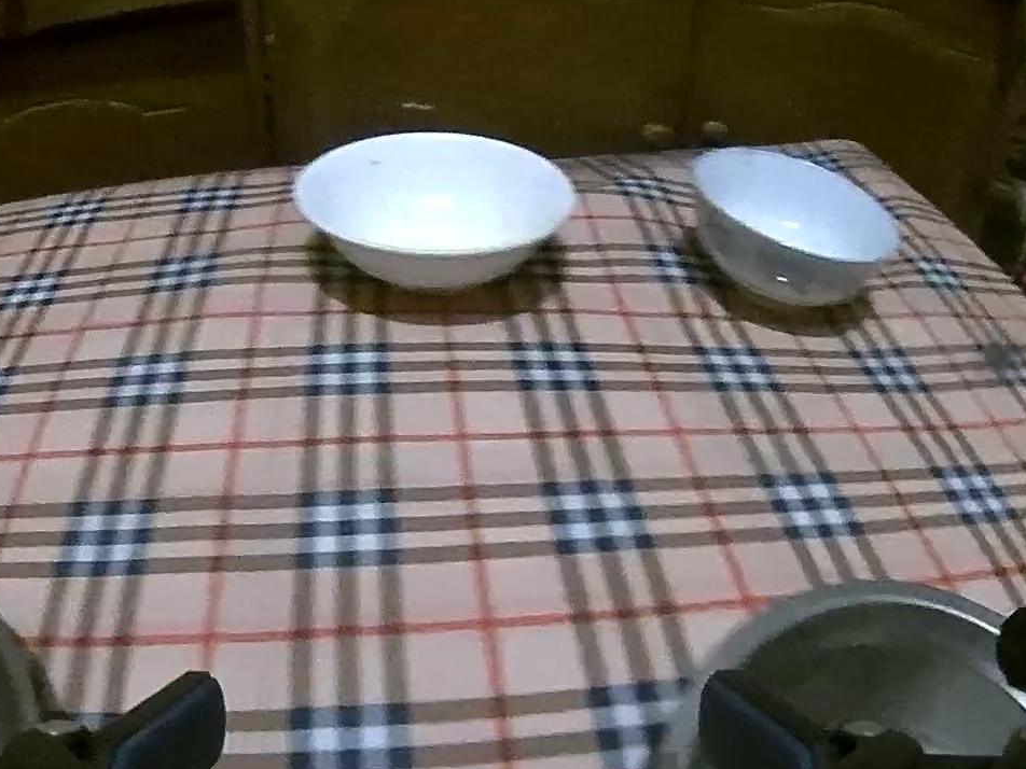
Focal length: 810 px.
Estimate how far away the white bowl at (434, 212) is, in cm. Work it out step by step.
Actual span ≈ 14.2 cm
Edge pixels: (302, 212), (570, 212)
Span in pixels = 570 − 302 = 268 px
Depth = focal length × actual span ÷ span in pixels = 810 × 14.2 ÷ 268 = 42.9 cm
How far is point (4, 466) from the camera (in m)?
0.329
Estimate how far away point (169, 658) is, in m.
0.269
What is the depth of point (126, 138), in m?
0.647
